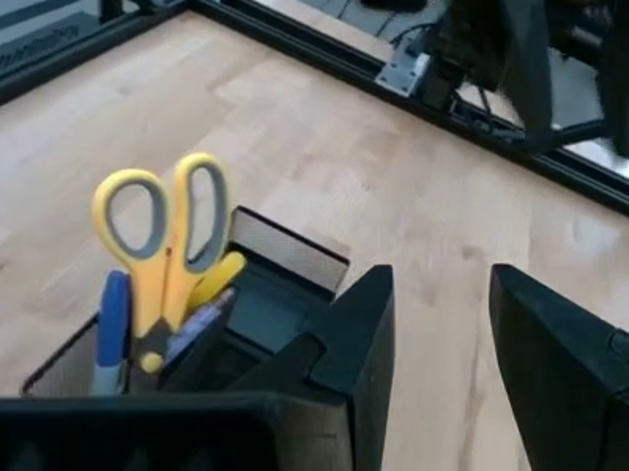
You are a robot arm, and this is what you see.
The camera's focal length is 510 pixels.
fingertip-to-yellow-handled scissors at (167, 273) lateral offset: Left: 13.0 centimetres.
measured fingertip distance to the blue pen at (114, 306): 19.9 centimetres.
end effector to the yellow-handled scissors at (167, 273) axial: 14.4 centimetres.
